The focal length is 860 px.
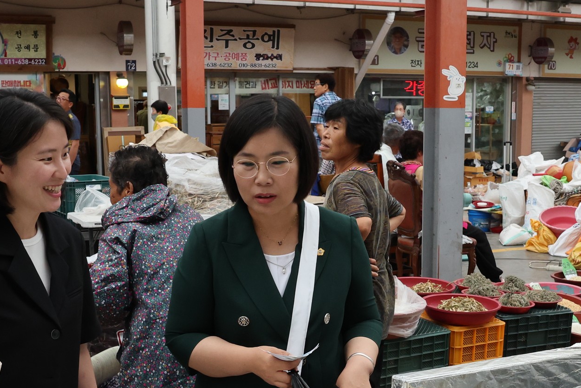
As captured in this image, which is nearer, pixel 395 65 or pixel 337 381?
pixel 337 381

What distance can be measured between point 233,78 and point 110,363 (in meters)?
16.4

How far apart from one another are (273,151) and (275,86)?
17636 millimetres

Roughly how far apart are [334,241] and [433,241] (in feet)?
16.8

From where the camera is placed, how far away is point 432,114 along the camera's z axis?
7.45m

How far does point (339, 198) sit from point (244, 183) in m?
1.65

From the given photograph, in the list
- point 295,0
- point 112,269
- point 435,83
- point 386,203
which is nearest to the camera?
point 112,269

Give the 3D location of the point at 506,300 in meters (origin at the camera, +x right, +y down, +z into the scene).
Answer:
(1.34, 0.66, 5.25)

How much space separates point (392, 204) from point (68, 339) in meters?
2.52

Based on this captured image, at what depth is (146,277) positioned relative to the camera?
10.7ft

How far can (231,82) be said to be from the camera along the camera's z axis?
63.0 ft

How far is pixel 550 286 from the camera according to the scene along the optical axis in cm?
664

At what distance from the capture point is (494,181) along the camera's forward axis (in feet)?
52.4

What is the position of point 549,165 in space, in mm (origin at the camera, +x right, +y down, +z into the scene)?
(4305, -455, 14303)

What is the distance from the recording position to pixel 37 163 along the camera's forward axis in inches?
84.2

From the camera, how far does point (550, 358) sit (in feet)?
7.08

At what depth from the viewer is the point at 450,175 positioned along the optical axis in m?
7.42

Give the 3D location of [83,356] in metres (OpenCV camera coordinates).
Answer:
(-0.60, 0.47, 2.48)

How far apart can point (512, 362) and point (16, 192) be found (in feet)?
4.29

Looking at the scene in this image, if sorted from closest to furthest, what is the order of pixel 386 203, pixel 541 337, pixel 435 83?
pixel 386 203, pixel 541 337, pixel 435 83

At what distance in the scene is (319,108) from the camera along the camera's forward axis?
9.58 meters

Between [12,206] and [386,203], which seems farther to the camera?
[386,203]

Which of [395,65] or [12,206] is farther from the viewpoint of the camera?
[395,65]
